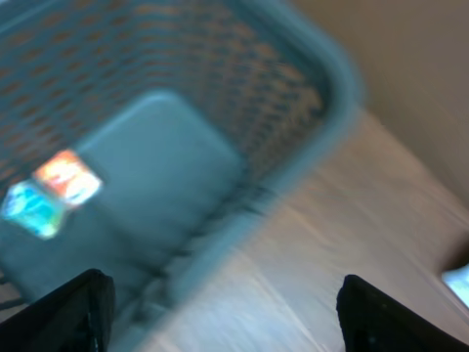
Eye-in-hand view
### You're trying to reach the green packet. Move left or right? Tell me briefly.
The green packet? left.

### if the hand moves 20 centimeters straight ahead, does it still fall short of the green packet
Answer yes or no.
yes

